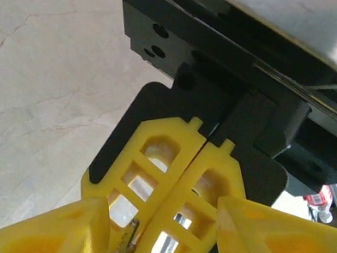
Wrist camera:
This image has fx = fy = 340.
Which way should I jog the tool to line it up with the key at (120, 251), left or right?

Left, judging by the image.

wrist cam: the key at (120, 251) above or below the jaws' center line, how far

0.017 m down relative to the gripper axis.

